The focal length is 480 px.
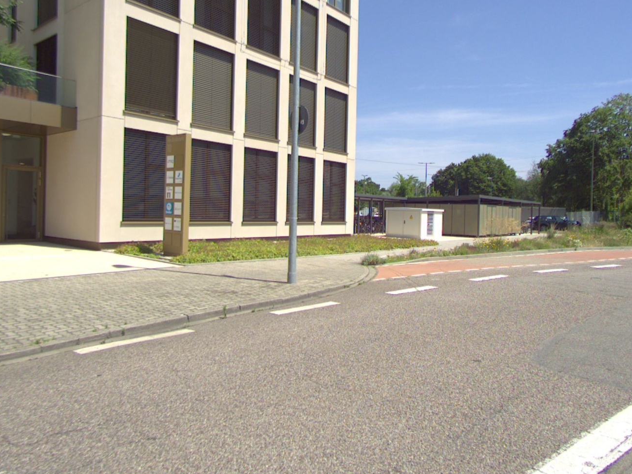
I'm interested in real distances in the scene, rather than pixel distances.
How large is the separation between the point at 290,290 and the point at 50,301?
13.1 feet

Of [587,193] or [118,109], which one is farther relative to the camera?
[587,193]

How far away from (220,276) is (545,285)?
6.95 m

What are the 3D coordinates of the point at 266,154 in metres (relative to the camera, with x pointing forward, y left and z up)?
(21.14, 2.20, 3.49)

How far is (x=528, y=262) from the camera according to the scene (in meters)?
15.5

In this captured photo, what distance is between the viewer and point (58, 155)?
1660cm

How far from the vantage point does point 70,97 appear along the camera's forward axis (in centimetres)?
1597

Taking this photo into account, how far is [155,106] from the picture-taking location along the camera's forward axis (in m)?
16.3

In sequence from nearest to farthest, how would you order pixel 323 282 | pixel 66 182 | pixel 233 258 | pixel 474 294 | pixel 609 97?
1. pixel 474 294
2. pixel 323 282
3. pixel 233 258
4. pixel 66 182
5. pixel 609 97

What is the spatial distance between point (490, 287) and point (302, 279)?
392cm

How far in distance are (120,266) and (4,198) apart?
39.0ft

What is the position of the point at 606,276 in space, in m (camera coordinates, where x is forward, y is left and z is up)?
(12.09, -6.99, -0.91)

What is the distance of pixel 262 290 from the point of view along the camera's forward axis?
350 inches

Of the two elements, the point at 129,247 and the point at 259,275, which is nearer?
the point at 259,275

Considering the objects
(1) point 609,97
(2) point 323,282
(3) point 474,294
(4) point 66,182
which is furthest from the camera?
(1) point 609,97

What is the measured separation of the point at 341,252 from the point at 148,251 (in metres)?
6.91

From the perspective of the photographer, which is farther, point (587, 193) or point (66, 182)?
point (587, 193)

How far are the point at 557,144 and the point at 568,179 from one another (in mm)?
8515

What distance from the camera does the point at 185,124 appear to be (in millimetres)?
17167

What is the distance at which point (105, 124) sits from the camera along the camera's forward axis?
48.5ft

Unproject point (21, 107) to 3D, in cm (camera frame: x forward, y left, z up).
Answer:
(1436, 913, 383)

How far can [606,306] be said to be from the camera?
833cm

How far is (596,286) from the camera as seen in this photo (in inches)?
410
